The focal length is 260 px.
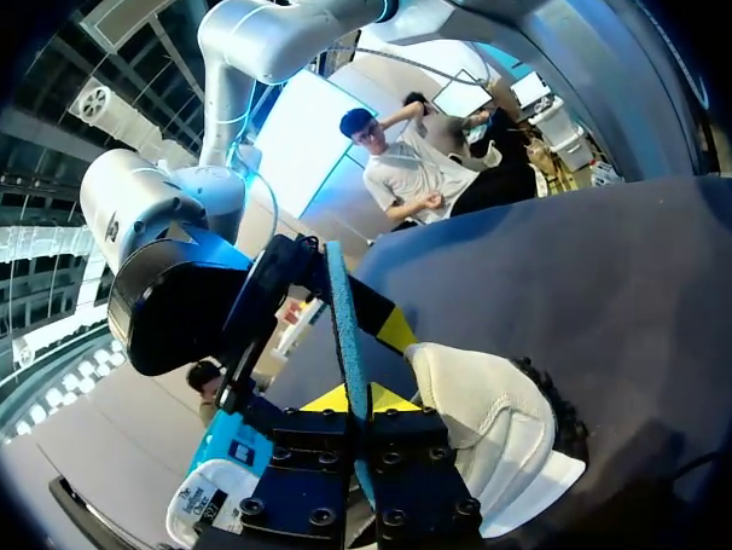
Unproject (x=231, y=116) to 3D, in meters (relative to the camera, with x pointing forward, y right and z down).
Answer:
(0.382, -0.262, -0.316)

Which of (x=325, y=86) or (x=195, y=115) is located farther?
(x=195, y=115)

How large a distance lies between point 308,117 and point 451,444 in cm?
193.1

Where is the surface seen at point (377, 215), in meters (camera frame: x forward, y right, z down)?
(2.121, 0.097, -0.500)

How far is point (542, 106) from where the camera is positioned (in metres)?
1.083

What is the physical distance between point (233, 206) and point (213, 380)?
50.87 inches

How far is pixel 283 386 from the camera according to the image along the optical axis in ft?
2.417

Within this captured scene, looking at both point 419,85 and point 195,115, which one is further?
point 195,115

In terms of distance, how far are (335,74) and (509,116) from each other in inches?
64.33

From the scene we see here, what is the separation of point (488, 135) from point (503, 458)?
7.193ft

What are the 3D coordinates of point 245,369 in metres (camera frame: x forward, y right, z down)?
(0.144, -0.078, 0.060)

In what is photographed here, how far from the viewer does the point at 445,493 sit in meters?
0.045

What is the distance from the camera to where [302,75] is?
1.327m

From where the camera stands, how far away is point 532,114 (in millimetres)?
1190

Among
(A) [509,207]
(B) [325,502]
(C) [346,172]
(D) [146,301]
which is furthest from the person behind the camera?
(C) [346,172]

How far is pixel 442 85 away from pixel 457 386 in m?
3.016

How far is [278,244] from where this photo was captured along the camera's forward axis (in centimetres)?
13.4

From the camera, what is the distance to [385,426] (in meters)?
0.073

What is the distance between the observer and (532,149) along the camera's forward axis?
145.8cm

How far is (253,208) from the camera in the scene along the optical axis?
2104 millimetres

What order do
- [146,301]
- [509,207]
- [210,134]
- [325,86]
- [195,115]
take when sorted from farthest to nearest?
[195,115], [325,86], [210,134], [509,207], [146,301]

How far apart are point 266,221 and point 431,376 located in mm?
2303

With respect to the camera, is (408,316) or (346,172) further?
(346,172)
